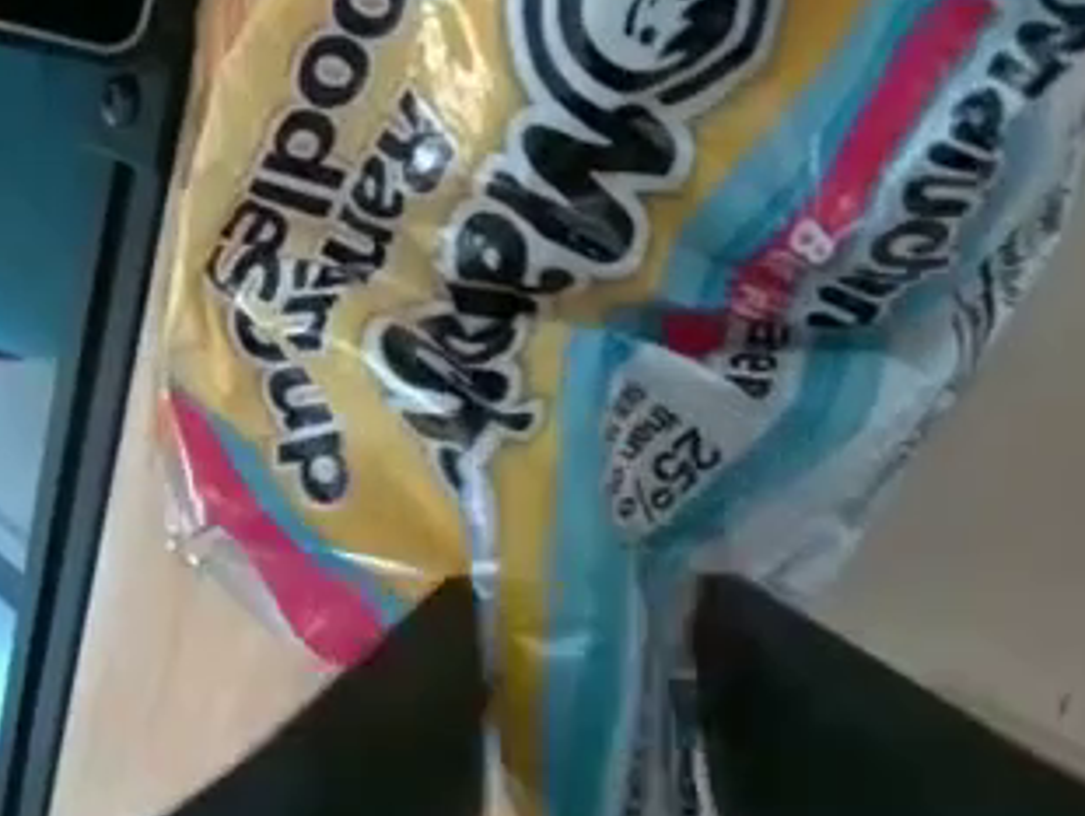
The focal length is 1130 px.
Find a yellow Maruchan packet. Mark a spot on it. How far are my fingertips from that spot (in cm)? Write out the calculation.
Where the fingertips would meet: at (613, 626), depth ≈ 10.9 cm
Yellow Maruchan packet: at (631, 166), depth ≈ 8.5 cm
Forward = object depth - fingertip depth = 8.5 - 10.9 = -2.4 cm
Right of the fingertips ≈ -0.1 cm
Down from the fingertips ≈ -3.9 cm
Total distance = √(forward² + right² + down²) = √((-2.4)² + (-0.1)² + (-3.9)²) = 4.6 cm
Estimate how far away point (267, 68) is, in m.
0.09
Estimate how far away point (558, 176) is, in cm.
8.6
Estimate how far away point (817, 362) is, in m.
0.09
